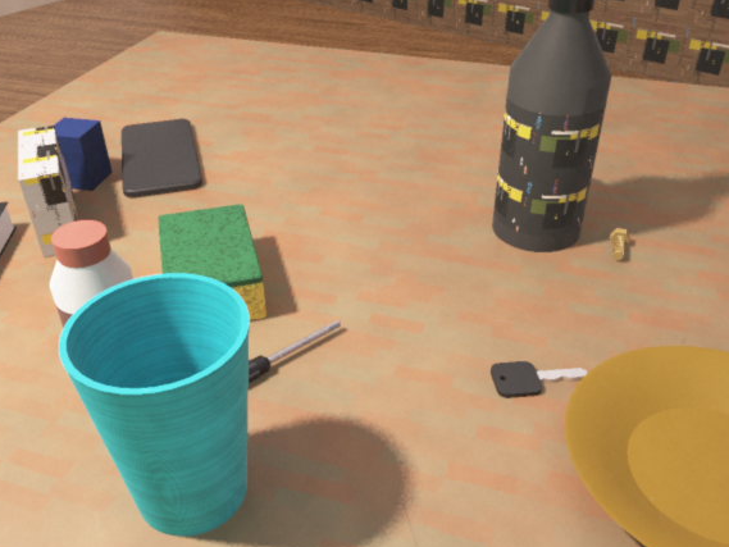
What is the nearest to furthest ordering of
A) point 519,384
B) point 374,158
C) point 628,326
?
point 519,384 → point 628,326 → point 374,158

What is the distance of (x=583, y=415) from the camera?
0.407m

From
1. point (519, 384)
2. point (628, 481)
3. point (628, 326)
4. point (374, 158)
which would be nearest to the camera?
point (628, 481)

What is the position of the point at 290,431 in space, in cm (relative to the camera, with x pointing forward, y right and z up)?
(42.2, -4.3, -9.1)

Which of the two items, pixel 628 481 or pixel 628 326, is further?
pixel 628 326

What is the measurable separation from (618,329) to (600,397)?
3.43 inches

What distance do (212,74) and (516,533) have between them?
27.04 inches

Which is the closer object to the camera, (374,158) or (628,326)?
(628,326)

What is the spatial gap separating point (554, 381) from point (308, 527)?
0.586 feet

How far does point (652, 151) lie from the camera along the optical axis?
0.706 m

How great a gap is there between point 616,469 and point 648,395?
64 millimetres

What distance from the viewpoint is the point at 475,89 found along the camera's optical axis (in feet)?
2.750

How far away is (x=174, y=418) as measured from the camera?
0.995 ft

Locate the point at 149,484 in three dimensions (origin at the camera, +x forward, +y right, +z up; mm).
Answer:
(335, -99, -98)

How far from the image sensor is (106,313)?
34.6 cm

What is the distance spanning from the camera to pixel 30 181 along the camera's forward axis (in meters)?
0.531

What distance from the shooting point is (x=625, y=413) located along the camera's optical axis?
42.1 centimetres

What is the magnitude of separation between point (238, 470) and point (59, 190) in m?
0.293

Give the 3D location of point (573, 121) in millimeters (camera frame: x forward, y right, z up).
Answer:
(506, 143, 104)

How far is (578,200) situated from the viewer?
550 millimetres

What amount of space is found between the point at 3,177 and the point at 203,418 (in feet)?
1.563

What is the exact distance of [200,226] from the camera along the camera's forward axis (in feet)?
1.753
